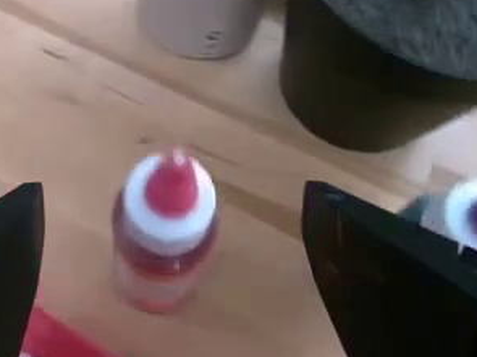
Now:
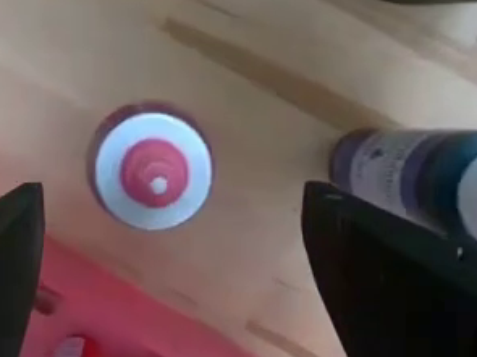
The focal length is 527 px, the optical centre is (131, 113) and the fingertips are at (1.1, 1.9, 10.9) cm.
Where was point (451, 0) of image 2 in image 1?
[402, 140]
